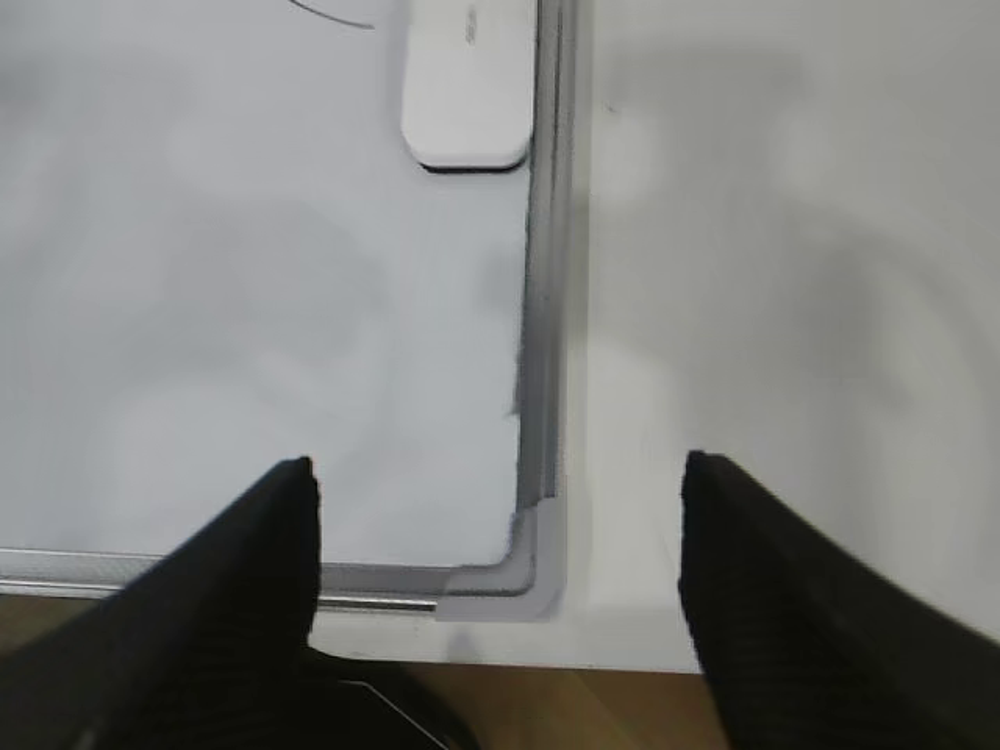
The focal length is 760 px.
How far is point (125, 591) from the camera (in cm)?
8.2
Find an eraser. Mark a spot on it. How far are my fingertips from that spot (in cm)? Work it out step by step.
Where the fingertips would meet: at (496, 507), depth ≈ 12.1 cm
Eraser: at (469, 86), depth ≈ 36.5 cm
Forward = object depth − fingertip depth = 36.5 − 12.1 = 24.4 cm
Right of the fingertips ≈ -1.5 cm
Down from the fingertips ≈ -14.9 cm
Straight-line distance = √(forward² + right² + down²) = √(24.4² + (-1.5)² + (-14.9)²) = 28.6 cm
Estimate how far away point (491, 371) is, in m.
0.34
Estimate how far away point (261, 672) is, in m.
0.10
